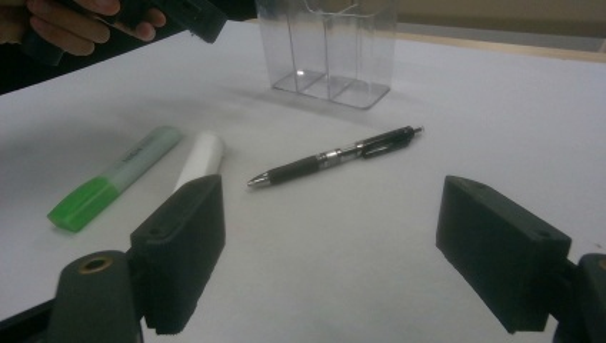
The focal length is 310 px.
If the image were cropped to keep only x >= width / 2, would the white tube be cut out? yes
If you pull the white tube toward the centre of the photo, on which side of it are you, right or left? right
